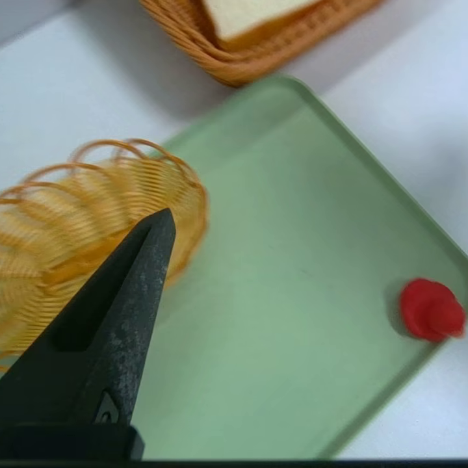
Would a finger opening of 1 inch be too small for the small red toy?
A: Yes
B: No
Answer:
A
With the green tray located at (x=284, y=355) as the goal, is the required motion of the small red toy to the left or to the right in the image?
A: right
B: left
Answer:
B
